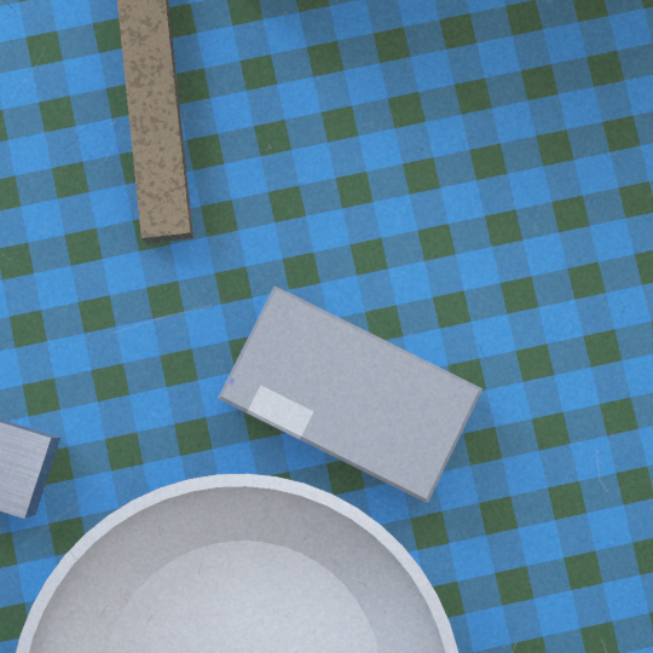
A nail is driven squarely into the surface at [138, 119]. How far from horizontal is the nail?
approximately 90°

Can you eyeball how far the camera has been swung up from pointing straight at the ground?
approximately 5°

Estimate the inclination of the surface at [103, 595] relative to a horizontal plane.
approximately 36°

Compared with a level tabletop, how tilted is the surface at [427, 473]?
approximately 0°

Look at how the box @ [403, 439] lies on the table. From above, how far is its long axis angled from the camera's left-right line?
approximately 26°

